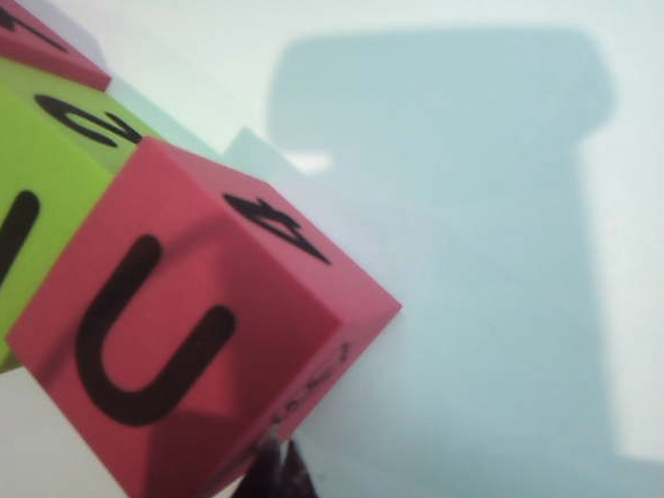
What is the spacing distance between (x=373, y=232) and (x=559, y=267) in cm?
4.6

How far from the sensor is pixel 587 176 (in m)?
0.123

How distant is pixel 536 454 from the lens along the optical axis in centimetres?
12.9

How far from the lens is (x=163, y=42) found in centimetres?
15.0

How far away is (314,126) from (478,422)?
0.290ft

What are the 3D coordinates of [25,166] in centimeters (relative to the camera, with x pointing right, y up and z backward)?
(-6.3, 1.7, -10.7)

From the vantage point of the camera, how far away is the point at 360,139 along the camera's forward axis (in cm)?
13.7

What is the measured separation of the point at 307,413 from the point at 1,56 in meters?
0.116

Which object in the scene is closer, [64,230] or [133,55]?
[64,230]

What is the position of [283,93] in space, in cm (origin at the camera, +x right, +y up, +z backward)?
(-1.3, 4.2, -14.2)

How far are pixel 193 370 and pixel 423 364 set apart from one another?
0.067 metres

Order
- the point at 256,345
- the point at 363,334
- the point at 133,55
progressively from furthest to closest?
the point at 133,55 → the point at 363,334 → the point at 256,345

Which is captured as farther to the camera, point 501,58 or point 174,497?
point 501,58

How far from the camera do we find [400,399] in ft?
0.450

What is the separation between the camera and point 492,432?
0.132 metres

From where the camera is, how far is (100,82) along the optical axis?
6.00 inches

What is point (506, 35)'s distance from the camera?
12.6 cm

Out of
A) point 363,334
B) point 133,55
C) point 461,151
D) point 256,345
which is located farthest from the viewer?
point 133,55

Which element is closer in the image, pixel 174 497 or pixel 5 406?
pixel 174 497

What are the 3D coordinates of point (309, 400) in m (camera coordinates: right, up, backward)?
(-0.005, -0.035, -0.120)

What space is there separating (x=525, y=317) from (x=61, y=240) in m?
0.106

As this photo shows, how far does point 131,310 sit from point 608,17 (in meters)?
0.122

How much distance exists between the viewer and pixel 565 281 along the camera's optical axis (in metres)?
0.126
